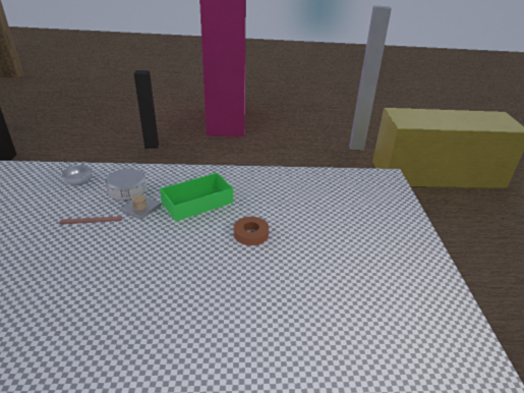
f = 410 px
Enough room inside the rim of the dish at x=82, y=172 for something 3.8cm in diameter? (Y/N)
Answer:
Y
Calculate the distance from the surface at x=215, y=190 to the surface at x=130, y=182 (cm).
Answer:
18.4
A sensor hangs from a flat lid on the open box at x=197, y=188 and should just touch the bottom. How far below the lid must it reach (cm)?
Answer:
3.6
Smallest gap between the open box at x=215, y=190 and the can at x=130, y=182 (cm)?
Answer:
5.3
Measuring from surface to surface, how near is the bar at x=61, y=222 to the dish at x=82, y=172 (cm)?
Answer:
12.7
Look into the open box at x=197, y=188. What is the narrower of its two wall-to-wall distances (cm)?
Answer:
7.2
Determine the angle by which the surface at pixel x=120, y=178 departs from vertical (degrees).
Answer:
90
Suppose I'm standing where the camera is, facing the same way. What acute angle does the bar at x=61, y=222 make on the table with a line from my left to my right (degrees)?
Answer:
8
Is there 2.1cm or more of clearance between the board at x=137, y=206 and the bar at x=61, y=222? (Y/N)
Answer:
N
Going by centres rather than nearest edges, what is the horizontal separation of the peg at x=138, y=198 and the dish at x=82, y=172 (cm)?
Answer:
19.9
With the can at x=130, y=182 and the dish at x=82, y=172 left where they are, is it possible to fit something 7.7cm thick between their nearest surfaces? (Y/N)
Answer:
N
